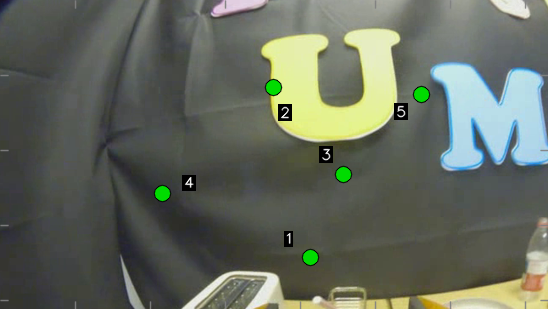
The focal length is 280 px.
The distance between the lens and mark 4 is 0.72m.
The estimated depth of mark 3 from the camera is 0.60m.
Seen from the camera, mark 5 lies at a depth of 0.57m.
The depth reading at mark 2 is 0.67m.
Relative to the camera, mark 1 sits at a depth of 0.61m.
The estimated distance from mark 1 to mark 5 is 0.53m.
